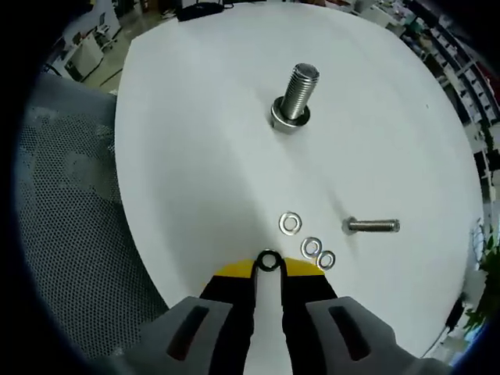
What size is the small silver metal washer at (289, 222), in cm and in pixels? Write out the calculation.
Physical size ≈ 1.9 cm
Edges: (287, 235), (292, 213)
Size in pixels = sqrt((292 - 287)^2 + (235 - 213)^2) = 23 px
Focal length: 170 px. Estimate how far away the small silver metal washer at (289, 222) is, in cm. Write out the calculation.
Depth = focal length * physical size / size in pixels = 170 * 1.9 / 23 = 14.0 cm
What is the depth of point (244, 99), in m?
0.15
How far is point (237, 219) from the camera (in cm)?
13.2
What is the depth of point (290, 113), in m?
0.13
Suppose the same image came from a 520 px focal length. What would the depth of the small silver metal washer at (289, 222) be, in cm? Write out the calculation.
Depth = focal length * physical size / size in pixels = 520 * 1.9 / 23 = 43.0 cm
